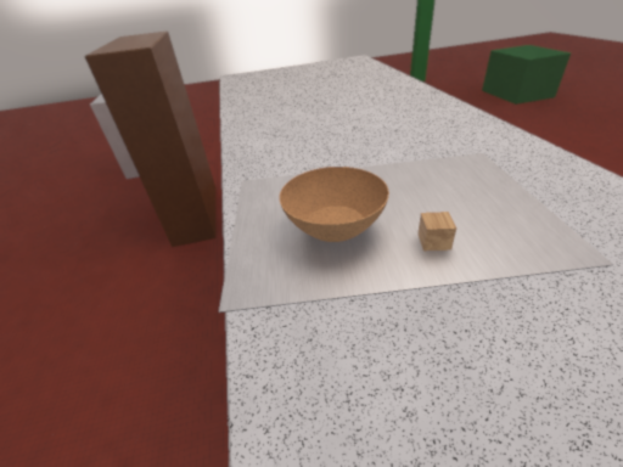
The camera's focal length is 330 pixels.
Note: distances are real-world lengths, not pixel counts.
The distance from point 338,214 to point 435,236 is 13.5 cm.
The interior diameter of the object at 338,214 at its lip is 13.5 cm.
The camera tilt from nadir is 52°.
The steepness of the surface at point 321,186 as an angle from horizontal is 59°.
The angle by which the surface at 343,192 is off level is 53°.
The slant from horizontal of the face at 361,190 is 58°.
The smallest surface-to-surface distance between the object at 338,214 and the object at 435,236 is 4.2 cm.
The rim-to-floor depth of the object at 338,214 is 4.8 cm.
